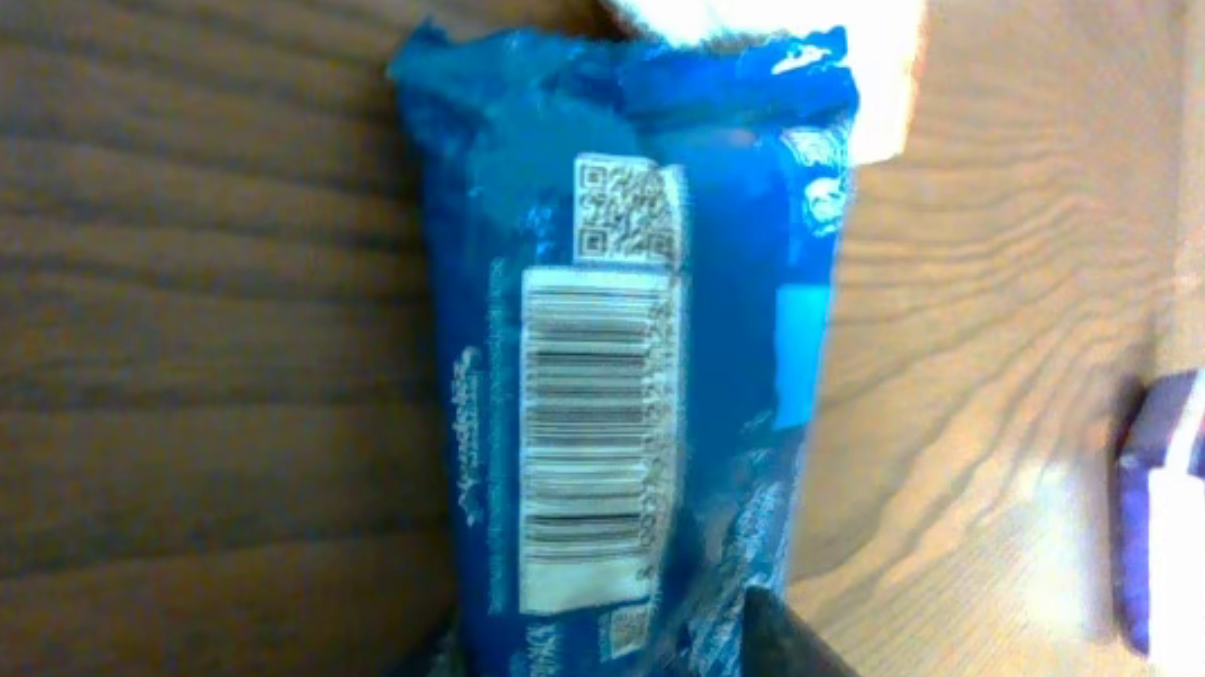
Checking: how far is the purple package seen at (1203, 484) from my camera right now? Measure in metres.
0.367 metres.
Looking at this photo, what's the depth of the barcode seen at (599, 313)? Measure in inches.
3.0 inches.
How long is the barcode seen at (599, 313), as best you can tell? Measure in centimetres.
3.6 centimetres.
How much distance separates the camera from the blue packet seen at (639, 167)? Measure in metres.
0.077 metres.
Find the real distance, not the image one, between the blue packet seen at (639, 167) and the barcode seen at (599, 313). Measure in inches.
0.6 inches.
